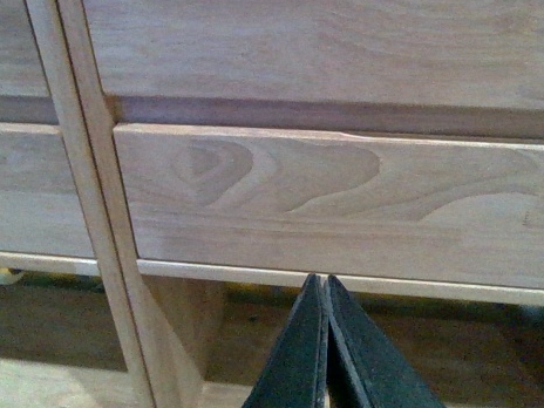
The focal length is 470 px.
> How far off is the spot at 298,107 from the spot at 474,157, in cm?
I get 13.4cm.
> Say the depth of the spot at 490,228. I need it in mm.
About 368mm from the camera.
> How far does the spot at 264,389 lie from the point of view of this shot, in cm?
It's about 6.8cm away.
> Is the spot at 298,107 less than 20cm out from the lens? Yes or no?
no
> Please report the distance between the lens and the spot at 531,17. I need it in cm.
That's 27.6cm.
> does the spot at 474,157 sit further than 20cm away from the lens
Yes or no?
yes
